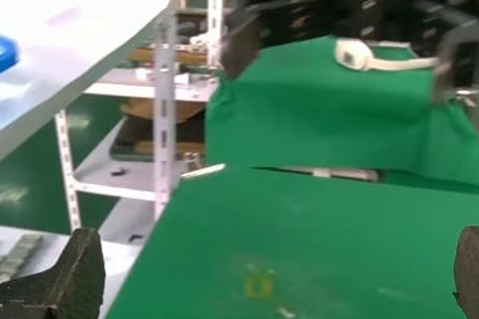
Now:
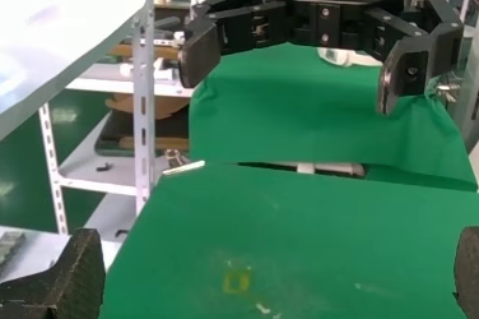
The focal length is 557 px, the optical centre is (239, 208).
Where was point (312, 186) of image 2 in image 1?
[331, 190]
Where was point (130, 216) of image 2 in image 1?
[147, 220]
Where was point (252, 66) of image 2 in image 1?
[269, 71]
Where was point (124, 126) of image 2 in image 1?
[139, 131]
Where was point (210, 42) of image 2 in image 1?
[251, 34]
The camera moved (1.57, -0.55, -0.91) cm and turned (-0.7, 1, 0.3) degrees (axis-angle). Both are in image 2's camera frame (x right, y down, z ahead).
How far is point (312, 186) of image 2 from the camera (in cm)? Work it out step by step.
Same point in image 1: (331, 190)
Lens distortion: small
With the camera's turn undone = (331, 190) rotated by (0.7, -1, -0.3) degrees = (321, 183)
Shift in x = 321 - 312 = 9 px, too small to triangulate
Depth by eye ~ 88.1 cm
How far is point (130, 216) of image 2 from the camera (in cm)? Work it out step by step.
Same point in image 1: (147, 220)
Lens distortion: small
With the camera's turn undone = (147, 220) rotated by (0.7, -1, -0.3) degrees = (137, 214)
Shift in x = 137 - 130 = 7 px, too small to triangulate
Depth by eye ~ 199.0 cm
